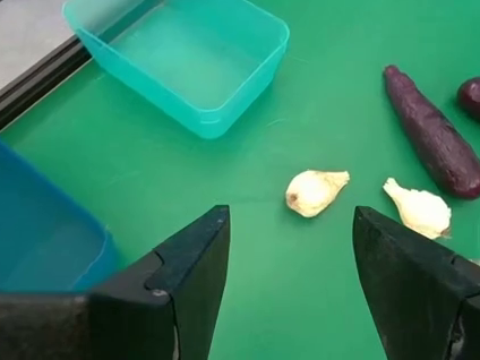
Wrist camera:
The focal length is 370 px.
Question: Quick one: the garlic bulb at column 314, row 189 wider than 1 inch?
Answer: yep

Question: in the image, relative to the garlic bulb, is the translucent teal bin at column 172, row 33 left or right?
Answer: left

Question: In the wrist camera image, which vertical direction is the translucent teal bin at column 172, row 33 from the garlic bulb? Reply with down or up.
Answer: up

